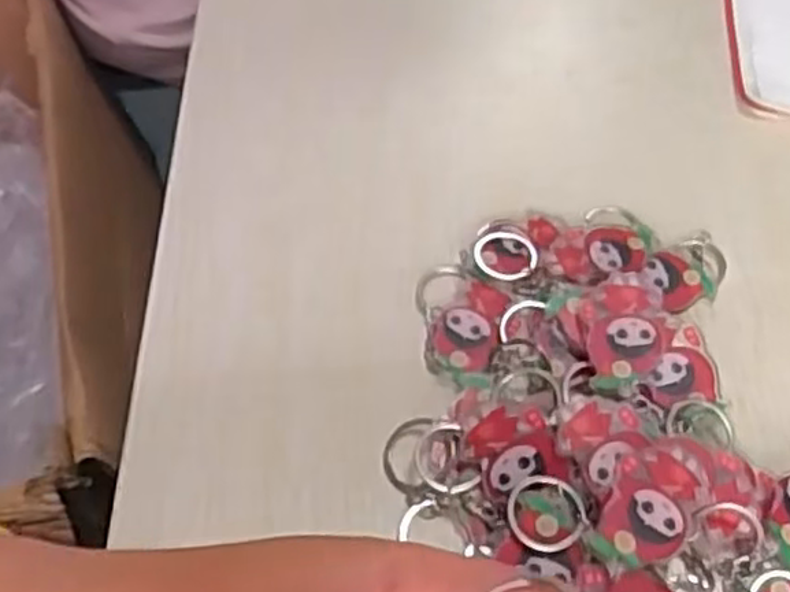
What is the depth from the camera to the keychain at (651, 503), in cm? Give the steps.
Opposite edges: (655, 440), (655, 563)
Actual size across the view ≈ 3.9 cm
Size in pixels = 563 - 440 = 123 px
Focal length ≈ 890 px
Distance = focal length × actual size / size in pixels = 890 × 3.9 / 123 = 28.2 cm
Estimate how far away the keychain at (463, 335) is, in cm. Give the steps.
Opposite edges: (462, 268), (462, 389)
Actual size across the view ≈ 4.6 cm
Size in pixels = 389 - 268 = 121 px
Distance = focal length × actual size / size in pixels = 890 × 4.6 / 121 = 33.8 cm
